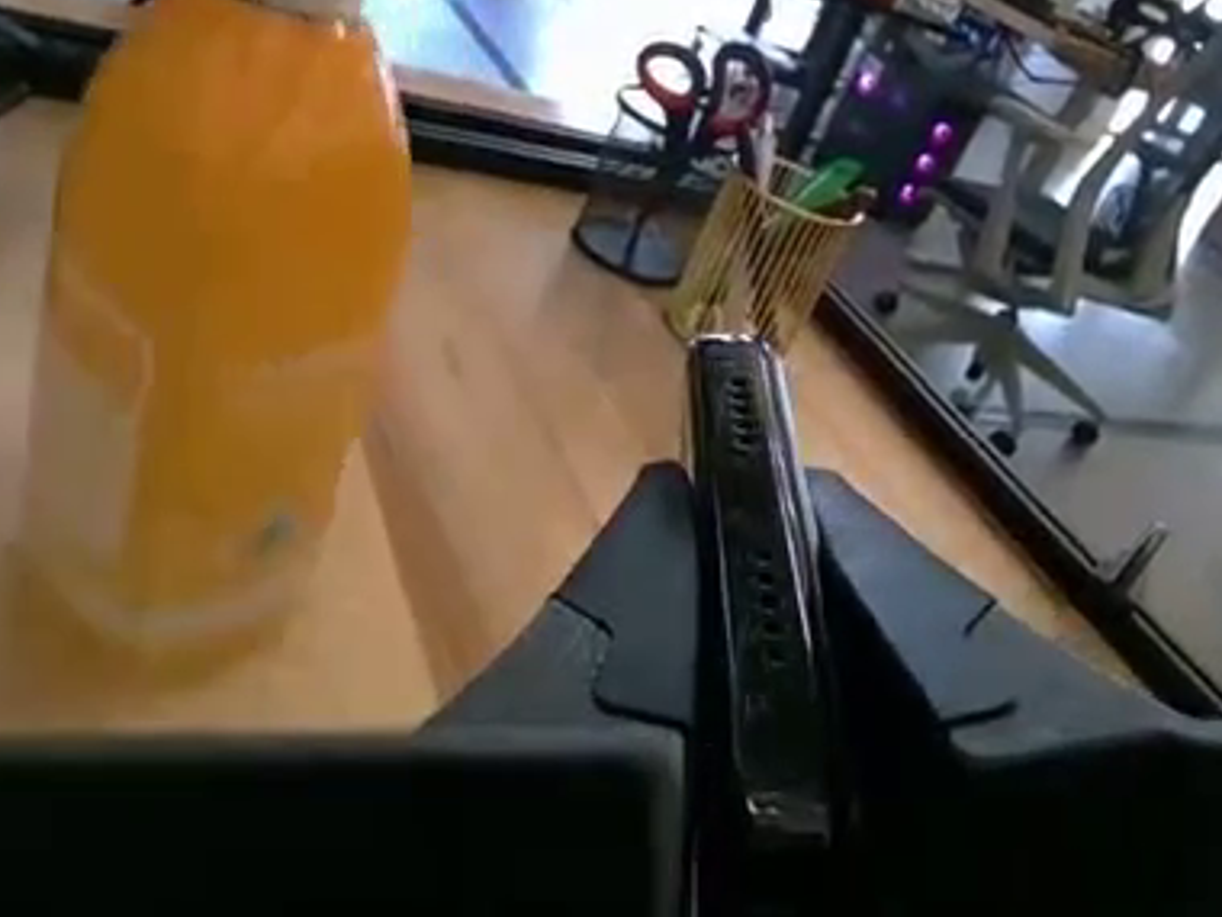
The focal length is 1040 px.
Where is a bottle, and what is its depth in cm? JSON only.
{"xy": [223, 287], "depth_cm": 24.1}
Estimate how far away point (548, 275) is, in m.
0.622
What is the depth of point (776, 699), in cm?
7.4
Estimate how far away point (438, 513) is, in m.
0.412
